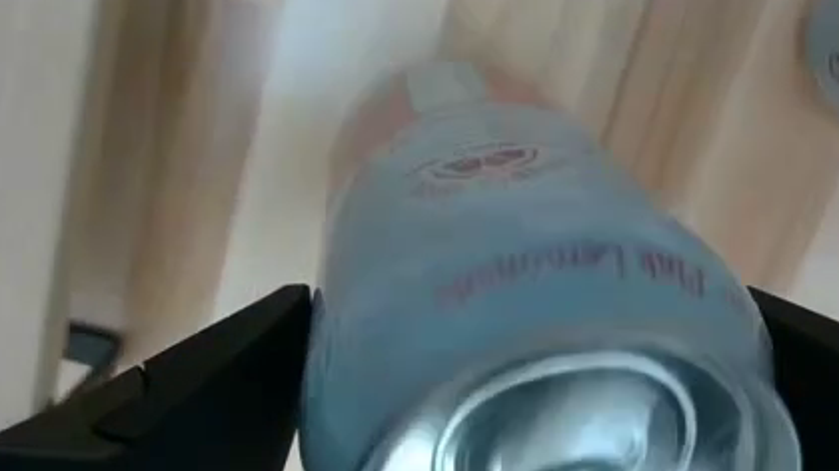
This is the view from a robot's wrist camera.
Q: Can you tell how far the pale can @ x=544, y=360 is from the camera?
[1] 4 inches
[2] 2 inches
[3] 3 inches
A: 3
